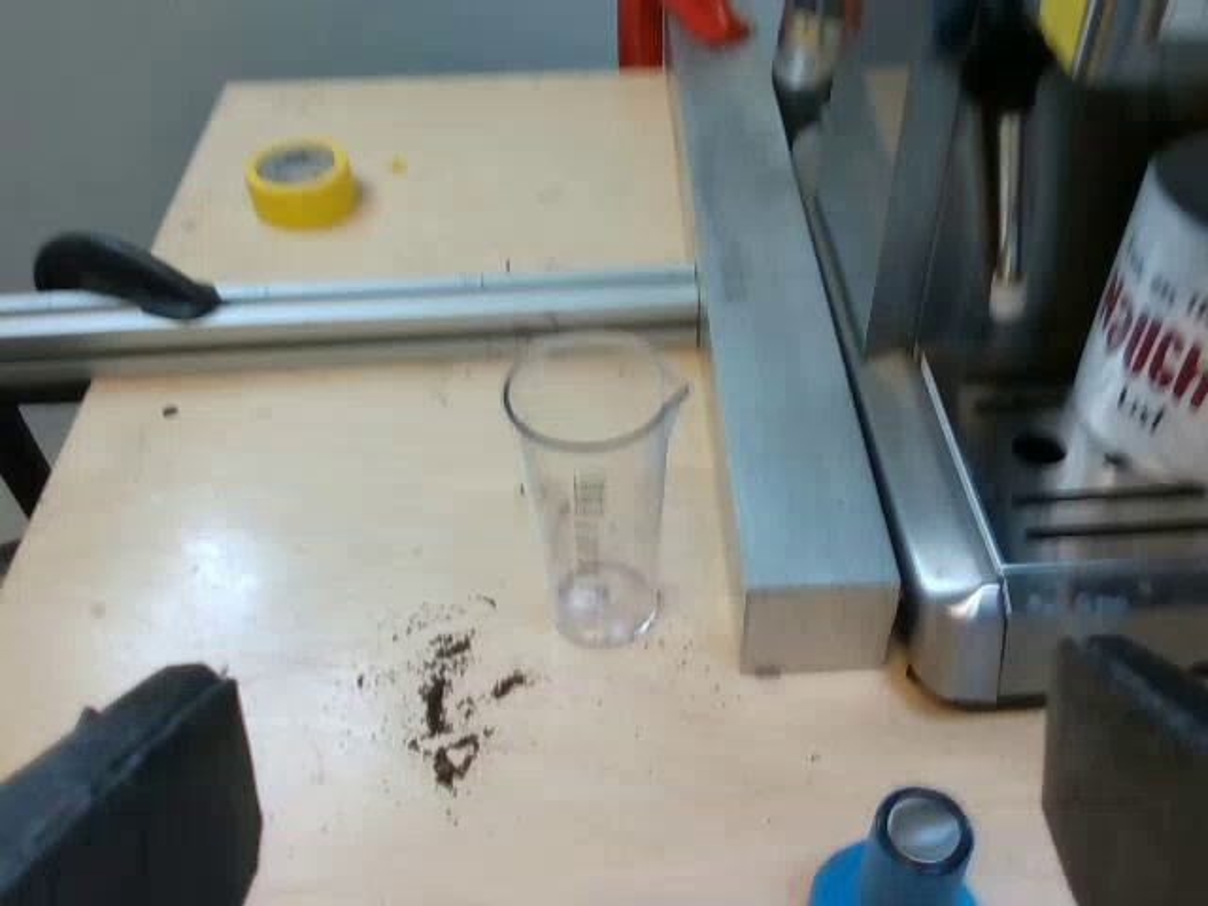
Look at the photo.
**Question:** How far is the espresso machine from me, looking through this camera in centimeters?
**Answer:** 37.3 cm, roughly.

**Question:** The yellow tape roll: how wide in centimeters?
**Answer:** 5.6 cm, roughly.

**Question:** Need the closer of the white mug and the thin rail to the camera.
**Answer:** Going with the white mug.

